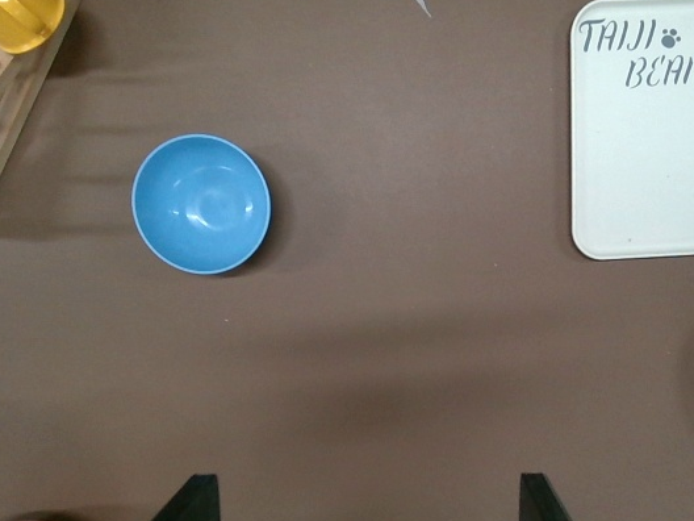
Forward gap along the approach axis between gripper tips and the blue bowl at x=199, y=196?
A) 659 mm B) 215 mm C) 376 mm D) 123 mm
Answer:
C
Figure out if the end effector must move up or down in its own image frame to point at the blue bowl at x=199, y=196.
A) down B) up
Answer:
B
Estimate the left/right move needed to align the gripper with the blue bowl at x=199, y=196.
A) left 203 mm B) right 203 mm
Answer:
A
